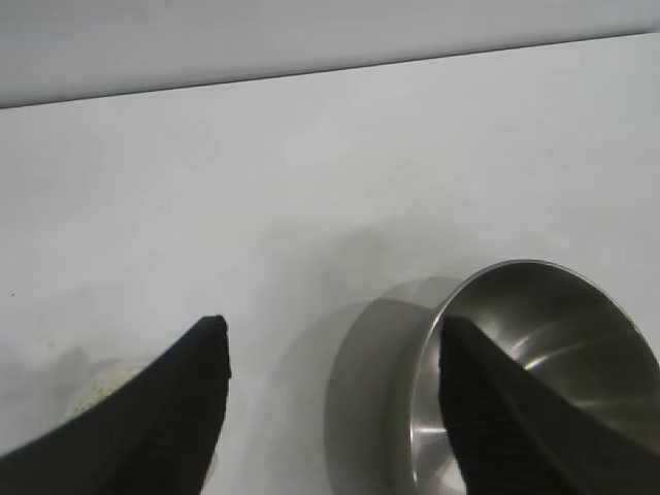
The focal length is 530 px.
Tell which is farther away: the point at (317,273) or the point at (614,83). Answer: point at (614,83)
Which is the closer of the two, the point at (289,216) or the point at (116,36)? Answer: point at (116,36)
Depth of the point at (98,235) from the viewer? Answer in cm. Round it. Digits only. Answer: 33
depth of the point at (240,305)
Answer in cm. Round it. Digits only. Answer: 36
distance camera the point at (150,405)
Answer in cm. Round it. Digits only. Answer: 8
